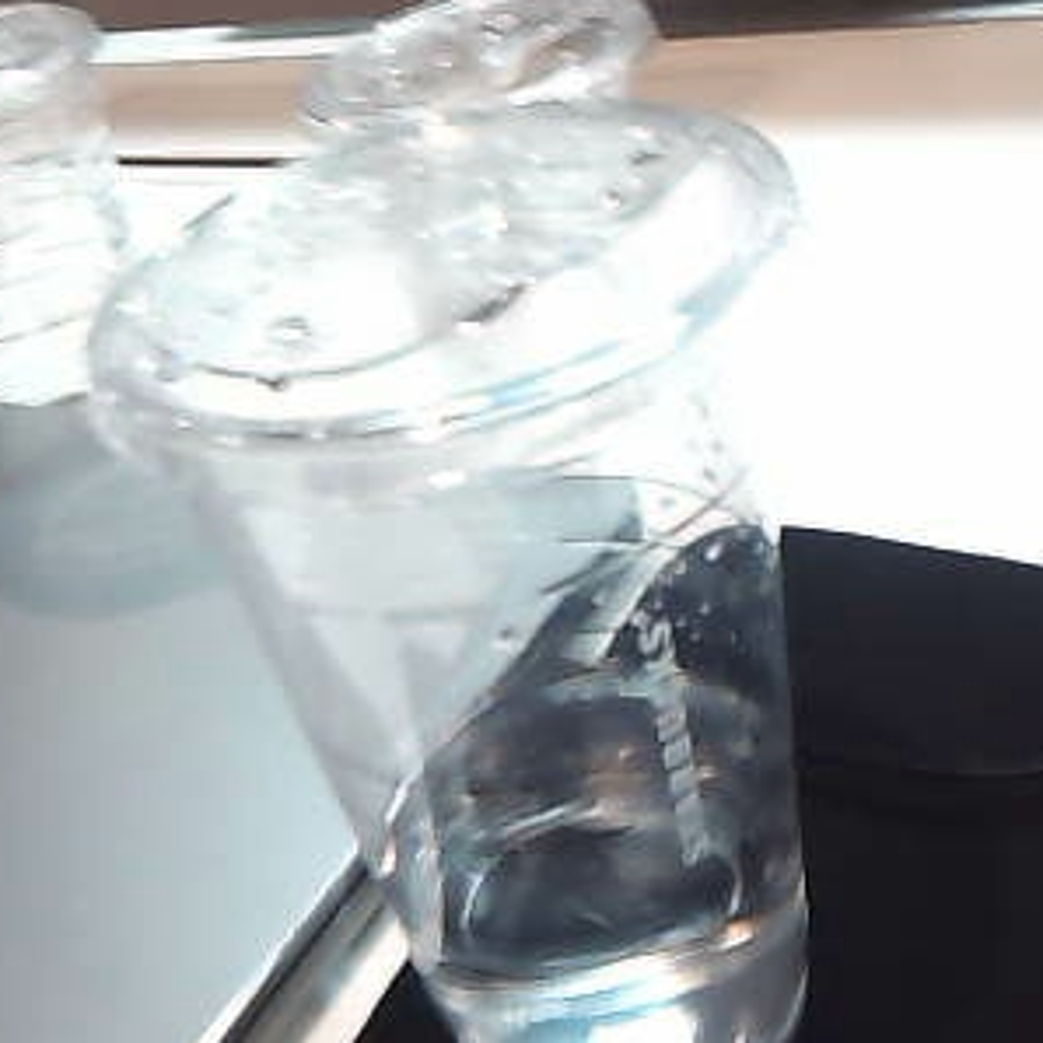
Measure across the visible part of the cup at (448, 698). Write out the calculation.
Real size ≈ 14.5 cm
Opposite edges: (440, 126), (454, 1026)
Size in the image = √((454 - 440)² + (1026 - 126)²) = 900 px
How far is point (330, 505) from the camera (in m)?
0.186
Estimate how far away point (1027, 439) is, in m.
0.401
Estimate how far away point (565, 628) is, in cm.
20.3
